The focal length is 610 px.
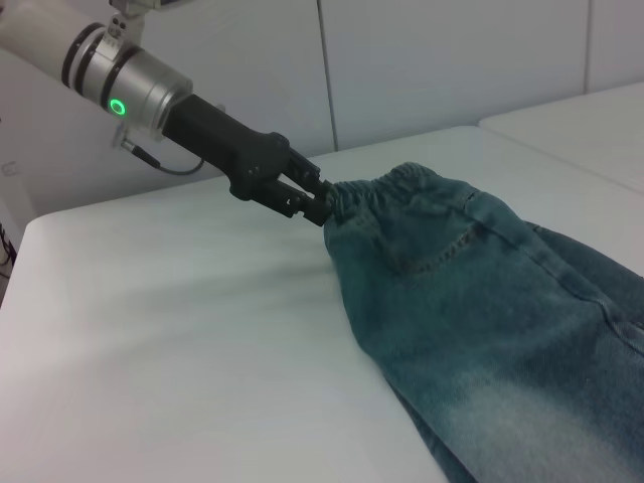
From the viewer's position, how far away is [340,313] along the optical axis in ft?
1.474

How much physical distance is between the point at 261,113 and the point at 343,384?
463 millimetres

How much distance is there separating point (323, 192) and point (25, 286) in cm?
28.7

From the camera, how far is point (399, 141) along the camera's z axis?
2.649 ft

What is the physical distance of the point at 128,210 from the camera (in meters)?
0.698

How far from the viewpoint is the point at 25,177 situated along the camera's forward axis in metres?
0.723

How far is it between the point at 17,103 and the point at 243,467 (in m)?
0.542

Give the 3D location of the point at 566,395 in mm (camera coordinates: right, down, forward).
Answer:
(131, 84, 339)

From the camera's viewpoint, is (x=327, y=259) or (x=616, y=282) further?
(x=327, y=259)

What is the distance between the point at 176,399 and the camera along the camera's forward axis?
0.383m

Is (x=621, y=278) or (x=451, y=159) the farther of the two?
(x=451, y=159)

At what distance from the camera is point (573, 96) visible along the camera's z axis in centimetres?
86.1

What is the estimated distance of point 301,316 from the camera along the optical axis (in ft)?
1.482

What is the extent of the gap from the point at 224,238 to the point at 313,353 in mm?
222

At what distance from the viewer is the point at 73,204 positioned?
752 mm

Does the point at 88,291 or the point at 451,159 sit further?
the point at 451,159

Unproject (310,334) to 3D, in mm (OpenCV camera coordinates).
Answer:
(-13, 64, 429)
